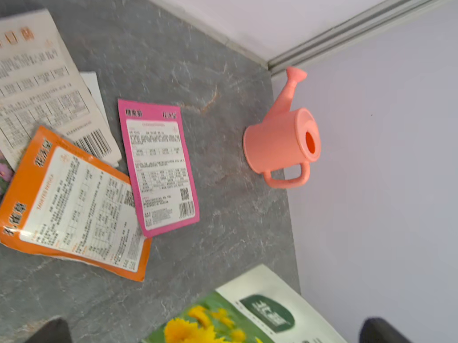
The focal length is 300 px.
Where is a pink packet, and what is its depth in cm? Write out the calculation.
Location: (153, 135)
Edges: (147, 103), (171, 230)
Size in pixels = √((171 - 147)² + (230 - 103)²) = 129 px
Actual size ≈ 17.2 cm
Depth = focal length · actual size / size in pixels = 300 · 17.2 / 129 = 40.0 cm
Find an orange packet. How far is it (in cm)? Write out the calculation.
Location: (64, 214)
Edges: (12, 180), (150, 244)
Size in pixels = √((150 - 12)² + (244 - 180)²) = 152 px
Actual size ≈ 17.2 cm
Depth = focal length · actual size / size in pixels = 300 · 17.2 / 152 = 33.9 cm
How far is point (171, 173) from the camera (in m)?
0.439
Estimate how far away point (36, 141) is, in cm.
30.0
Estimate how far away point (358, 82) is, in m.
0.658
